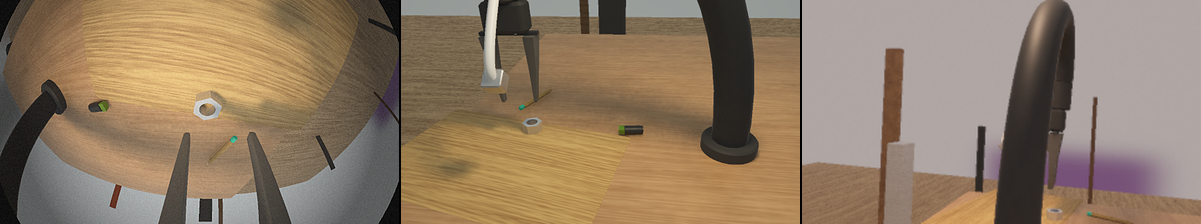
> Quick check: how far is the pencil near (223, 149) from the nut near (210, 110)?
98 millimeters
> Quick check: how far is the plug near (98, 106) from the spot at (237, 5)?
233 millimeters
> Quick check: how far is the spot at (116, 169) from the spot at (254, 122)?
490 millimeters
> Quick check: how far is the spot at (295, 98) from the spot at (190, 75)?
155 millimeters
